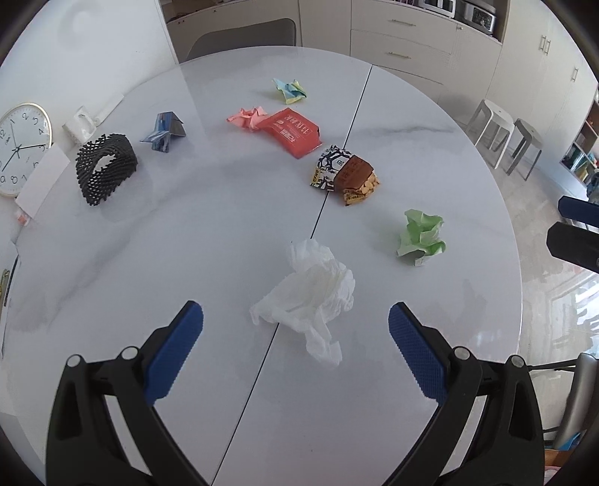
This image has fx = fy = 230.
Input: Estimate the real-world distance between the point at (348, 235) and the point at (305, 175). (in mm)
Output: Roughly 83 millimetres
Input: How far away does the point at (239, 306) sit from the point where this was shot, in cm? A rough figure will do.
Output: Roughly 18 centimetres
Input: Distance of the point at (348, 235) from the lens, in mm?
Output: Roughly 202 millimetres
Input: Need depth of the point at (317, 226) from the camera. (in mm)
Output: Roughly 208 millimetres
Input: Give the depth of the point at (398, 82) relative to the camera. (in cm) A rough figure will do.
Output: Roughly 36 centimetres
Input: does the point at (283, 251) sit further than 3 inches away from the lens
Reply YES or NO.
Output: YES
